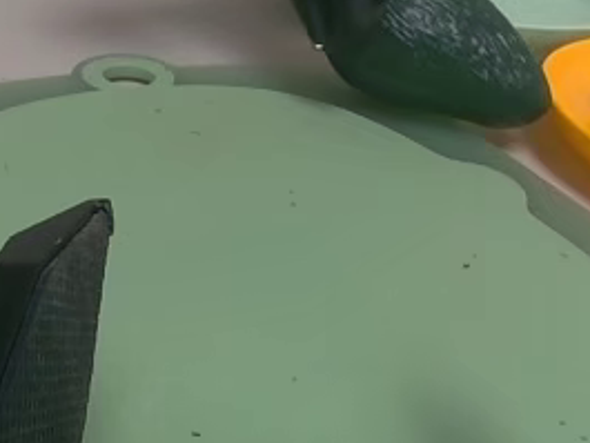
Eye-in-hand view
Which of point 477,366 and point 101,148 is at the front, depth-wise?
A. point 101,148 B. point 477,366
B.
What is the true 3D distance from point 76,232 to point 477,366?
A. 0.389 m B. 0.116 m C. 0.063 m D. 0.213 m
B.
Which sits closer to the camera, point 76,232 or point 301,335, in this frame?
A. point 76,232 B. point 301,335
A.
